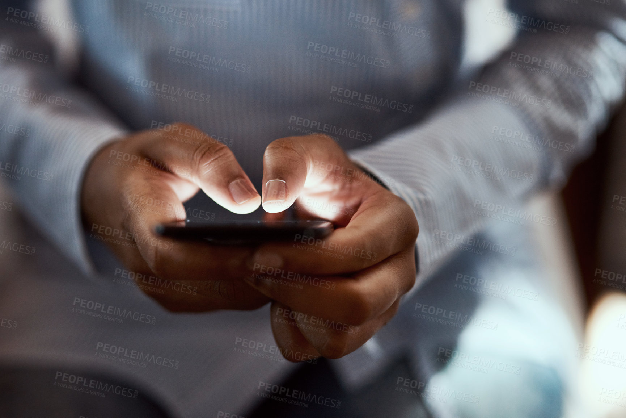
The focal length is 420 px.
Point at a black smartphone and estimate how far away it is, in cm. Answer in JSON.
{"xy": [246, 231], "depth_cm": 16.7}
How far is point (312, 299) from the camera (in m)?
0.20
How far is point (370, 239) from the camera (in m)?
0.20
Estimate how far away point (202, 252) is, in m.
0.20
